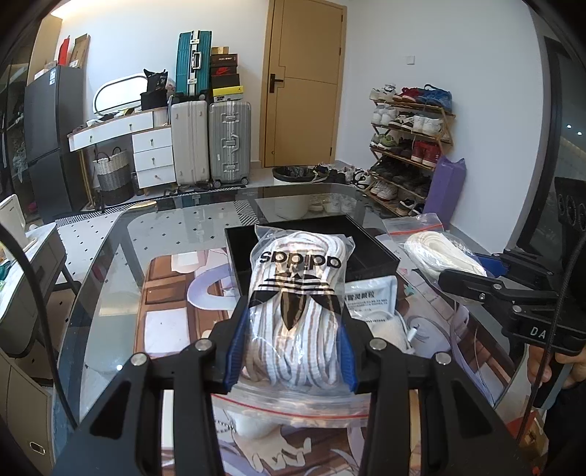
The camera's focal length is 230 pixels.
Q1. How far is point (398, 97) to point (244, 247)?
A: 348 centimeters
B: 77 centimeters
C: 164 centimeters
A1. C

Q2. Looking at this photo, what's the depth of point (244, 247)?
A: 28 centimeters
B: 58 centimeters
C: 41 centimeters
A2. A

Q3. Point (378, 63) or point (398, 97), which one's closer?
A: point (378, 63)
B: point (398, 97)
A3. B

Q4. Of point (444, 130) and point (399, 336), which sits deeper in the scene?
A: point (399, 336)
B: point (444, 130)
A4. B

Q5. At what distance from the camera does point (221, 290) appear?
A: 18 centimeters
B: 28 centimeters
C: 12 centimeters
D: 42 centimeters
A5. B

